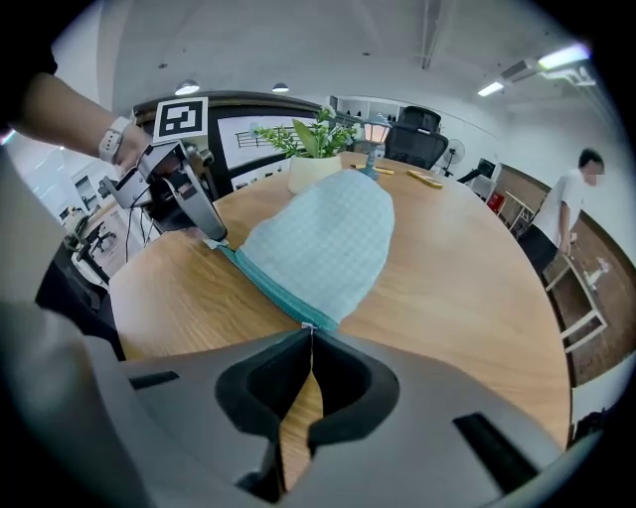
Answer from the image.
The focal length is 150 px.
Prompt: I want to know how far the surface at [195, 204] is from the camera. Answer in cm. Reply in plain English.
Response: The camera is 14.9 cm from the surface at [195, 204].

Prompt: Is the surface at [420, 284] more in the foreground than the surface at [427, 311]? Return a boolean.
Response: false

Prompt: Please tell me the depth of the surface at [291, 302] as seen from the camera. Answer in cm. Reply in plain English.
Response: About 13.3 cm.

Prompt: If I'm looking through this camera, how far away is the surface at [187, 283] in cm? Reply in plain English.
Response: 14.5 cm.

Prompt: Where along the depth axis is the surface at [349, 289], counting from the camera in cm? Reply in plain English.
Response: Its depth is about 14.2 cm.

